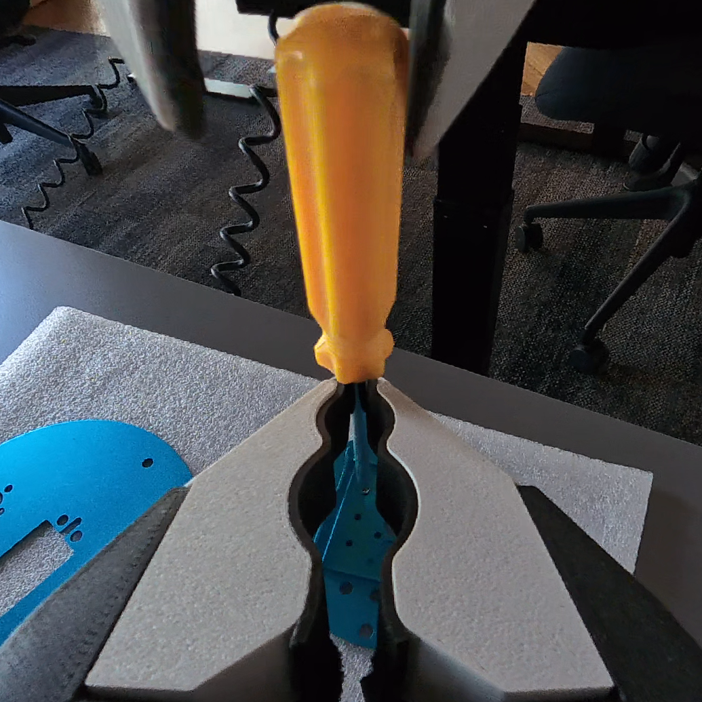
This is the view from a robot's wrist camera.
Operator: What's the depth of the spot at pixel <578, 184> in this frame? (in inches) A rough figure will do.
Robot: About 60 inches.
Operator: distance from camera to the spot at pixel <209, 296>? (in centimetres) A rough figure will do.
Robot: About 28 centimetres.
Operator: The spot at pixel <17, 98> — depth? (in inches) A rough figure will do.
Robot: About 74 inches.
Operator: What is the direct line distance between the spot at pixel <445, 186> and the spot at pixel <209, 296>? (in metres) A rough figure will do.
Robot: About 0.42 metres.
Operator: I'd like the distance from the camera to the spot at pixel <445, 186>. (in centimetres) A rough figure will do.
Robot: About 64 centimetres.
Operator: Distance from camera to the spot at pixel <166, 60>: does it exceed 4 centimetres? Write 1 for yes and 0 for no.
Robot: 1
